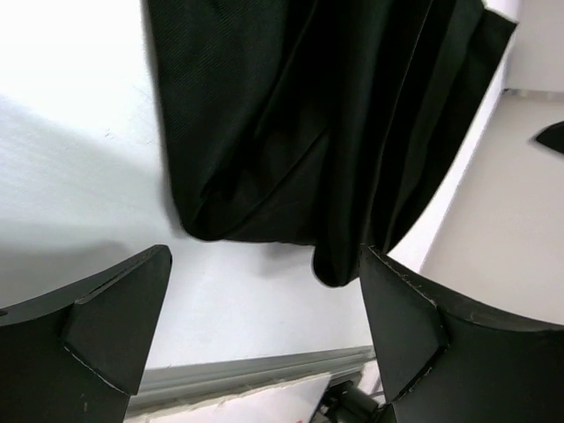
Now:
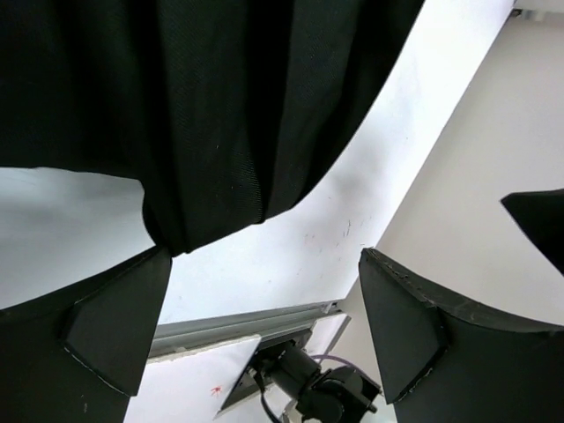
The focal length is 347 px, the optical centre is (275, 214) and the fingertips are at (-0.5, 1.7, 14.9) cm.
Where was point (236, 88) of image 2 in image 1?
[374, 190]
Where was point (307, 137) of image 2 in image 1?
[397, 213]
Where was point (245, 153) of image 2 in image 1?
[370, 226]
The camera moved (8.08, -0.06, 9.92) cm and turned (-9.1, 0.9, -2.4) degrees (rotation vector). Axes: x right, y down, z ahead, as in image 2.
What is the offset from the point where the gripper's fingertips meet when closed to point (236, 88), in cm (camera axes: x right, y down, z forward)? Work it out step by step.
Same point in image 1: (374, 190)
Lens distortion: small
With the camera's turn undone = (374, 190) rotated by (9.1, -0.9, 2.4) degrees = (372, 138)
Disparity in x = 372 - 236 = 136 px
Pixels from centre = 372 - 275 = 97 px
Depth = (focal length * move right - pixels from centre * move ahead) / disparity = (347 * 8.08 - 97 * 9.92) / 136 = (2803.76 - 962.24) / 136 = 1841.52 / 136 = 13.5 cm
Right of the camera = (x - centre x) * depth / focal length = (236 - 275) * 13.5 / 347 = -1.5 cm
Down from the camera = (y - centre y) * depth / focal length = (88 - 214) * 13.5 / 347 = -4.9 cm
From the fingertips = (right, down, depth) - fingertips = (-1.5, -4.9, 13.5) - (-0.5, 1.7, 14.9) = (-1.0, -6.6, -1.4) cm
Between the fingers? no
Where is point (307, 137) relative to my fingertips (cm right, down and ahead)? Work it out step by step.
Same point in image 1: (397, 213)
Lens distortion: small
With the camera's turn undone = (397, 213) rotated by (9.1, -0.9, 2.4) degrees = (393, 163)
Disparity in x = 393 - 307 = 86 px
Pixels from centre = 393 - 275 = 118 px
Depth = (focal length * move right - pixels from centre * move ahead) / disparity = (347 * 8.08 - 118 * 9.92) / 86 = (2803.76 - 1170.56) / 86 = 1633.2 / 86 = 19.0 cm
Right of the camera = (x - centre x) * depth / focal length = (307 - 275) * 19.0 / 347 = 1.8 cm
Down from the camera = (y - centre y) * depth / focal length = (137 - 214) * 19.0 / 347 = -4.2 cm
From the fingertips = (right, down, depth) - fingertips = (1.8, -4.2, 19.0) - (-0.5, 1.7, 14.9) = (2.3, -5.9, 4.1) cm
Between the fingers? no
